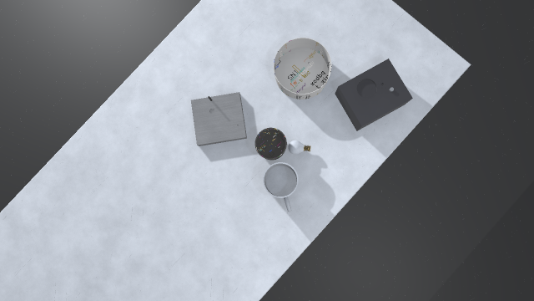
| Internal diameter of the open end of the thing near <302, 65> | 14 centimetres |
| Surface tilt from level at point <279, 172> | 0 deg |
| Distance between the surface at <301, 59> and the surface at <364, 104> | 21 centimetres |
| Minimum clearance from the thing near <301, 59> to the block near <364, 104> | 3 centimetres |
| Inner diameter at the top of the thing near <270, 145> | 7 centimetres |
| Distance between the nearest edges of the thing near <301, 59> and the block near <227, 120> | 10 centimetres |
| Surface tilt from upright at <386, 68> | 90 deg |
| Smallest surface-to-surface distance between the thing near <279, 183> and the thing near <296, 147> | 3 centimetres |
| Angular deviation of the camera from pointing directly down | 7 deg |
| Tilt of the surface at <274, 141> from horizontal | 0 deg |
